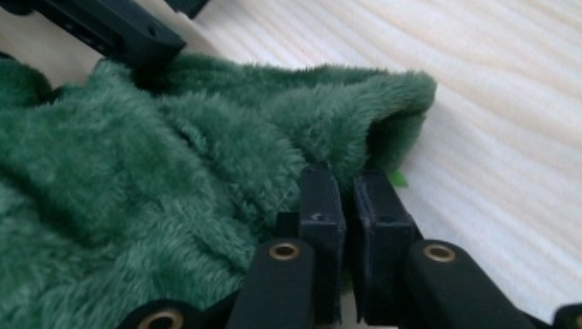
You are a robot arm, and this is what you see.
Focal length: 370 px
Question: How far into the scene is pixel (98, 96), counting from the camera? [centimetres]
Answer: 10.1 cm

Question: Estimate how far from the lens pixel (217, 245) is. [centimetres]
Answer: 8.7 cm

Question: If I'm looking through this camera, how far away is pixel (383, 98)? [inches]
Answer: 3.6 in

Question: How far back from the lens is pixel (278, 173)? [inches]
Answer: 3.7 in

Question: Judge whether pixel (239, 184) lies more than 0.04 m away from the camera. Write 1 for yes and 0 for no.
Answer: 1

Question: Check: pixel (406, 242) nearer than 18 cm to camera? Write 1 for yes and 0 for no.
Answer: 1

